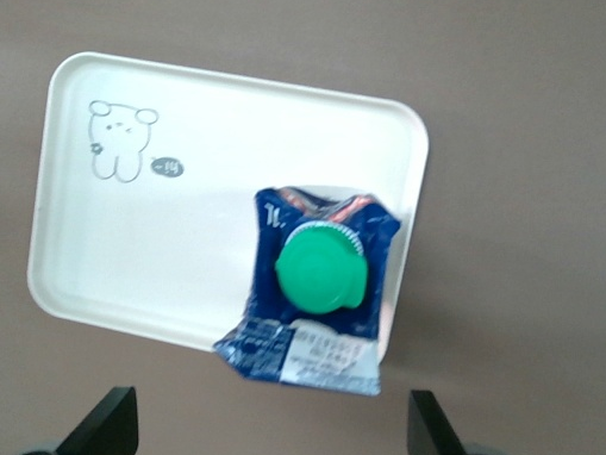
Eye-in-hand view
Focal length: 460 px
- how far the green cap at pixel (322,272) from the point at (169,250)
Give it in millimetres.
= 248
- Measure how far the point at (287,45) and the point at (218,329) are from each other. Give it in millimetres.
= 235
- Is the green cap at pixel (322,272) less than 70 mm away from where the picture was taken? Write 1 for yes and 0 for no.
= 0
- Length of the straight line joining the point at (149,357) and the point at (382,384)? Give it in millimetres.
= 199
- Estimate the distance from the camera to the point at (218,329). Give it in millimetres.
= 383
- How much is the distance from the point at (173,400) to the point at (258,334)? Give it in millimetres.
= 262
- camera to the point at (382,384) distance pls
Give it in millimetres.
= 373
